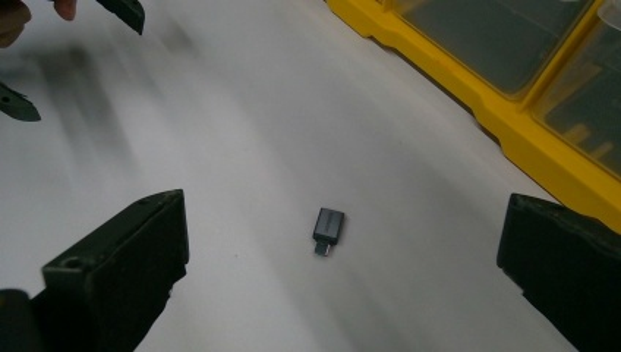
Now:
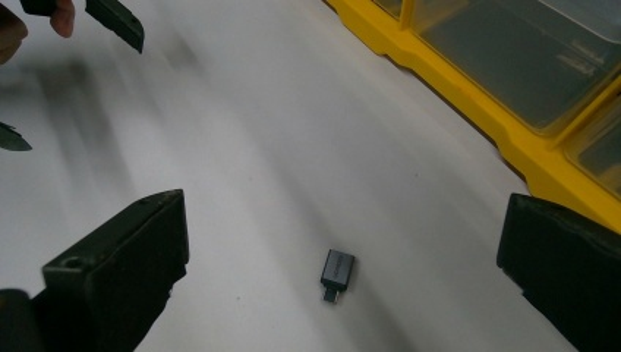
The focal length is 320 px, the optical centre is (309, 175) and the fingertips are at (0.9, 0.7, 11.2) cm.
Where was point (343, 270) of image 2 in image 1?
[333, 225]
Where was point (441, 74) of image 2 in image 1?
[422, 50]
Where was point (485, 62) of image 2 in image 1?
[460, 36]
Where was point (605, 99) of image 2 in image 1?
[562, 59]
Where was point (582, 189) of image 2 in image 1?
[549, 146]
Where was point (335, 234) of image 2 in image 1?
[325, 195]
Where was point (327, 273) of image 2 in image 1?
[319, 229]
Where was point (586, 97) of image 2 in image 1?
[546, 60]
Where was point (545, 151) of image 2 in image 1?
[515, 114]
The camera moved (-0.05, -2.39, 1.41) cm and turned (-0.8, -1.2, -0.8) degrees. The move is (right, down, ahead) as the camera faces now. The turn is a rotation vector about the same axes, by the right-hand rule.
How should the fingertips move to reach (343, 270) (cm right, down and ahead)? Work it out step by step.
In image 1: (333, 225)
Lens distortion: small
Without the rotation = (333, 225) rotated by (0.8, 1.2, 0.8) degrees = (339, 221)
Disparity in y = 221 - 270 = -49 px
Pixels from centre = 221 - 175 = 46 px
Depth = (focal length * move down - pixels from centre * move ahead) / disparity = (320 * (-2.39) - 46 * 1.41) / (-49) = (-764.8 - 64.86) / (-49) = -829.66 / (-49) = 16.9 cm
Right of the camera = (x - centre x) * depth / focal length = (343 - 309) * 16.9 / 320 = 1.8 cm
Down from the camera = (y - centre y) * depth / focal length = (270 - 175) * 16.9 / 320 = 5.0 cm
Offset = (right, down, depth) - fingertips = (1.8, 5.0, 16.9) - (0.9, 0.7, 11.2) = (0.9, 4.3, 5.7) cm
Between the fingers? no
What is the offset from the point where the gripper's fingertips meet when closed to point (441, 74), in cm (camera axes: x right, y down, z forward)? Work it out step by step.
In image 1: (422, 50)
Lens distortion: small
Without the rotation = (422, 50) rotated by (0.8, 1.2, 0.8) degrees = (432, 45)
Disparity in y = 45 - 74 = -29 px
Pixels from centre = 45 - 175 = -130 px
Depth = (focal length * move down - pixels from centre * move ahead) / disparity = (320 * (-2.39) - (-130) * 1.41) / (-29) = (-764.8 - (-183.3)) / (-29) = -581.5 / (-29) = 20.1 cm
Right of the camera = (x - centre x) * depth / focal length = (441 - 309) * 20.1 / 320 = 8.3 cm
Down from the camera = (y - centre y) * depth / focal length = (74 - 175) * 20.1 / 320 = -6.3 cm
Offset = (right, down, depth) - fingertips = (8.3, -6.3, 20.1) - (0.9, 0.7, 11.2) = (7.4, -7.0, 8.9) cm
Between the fingers? no
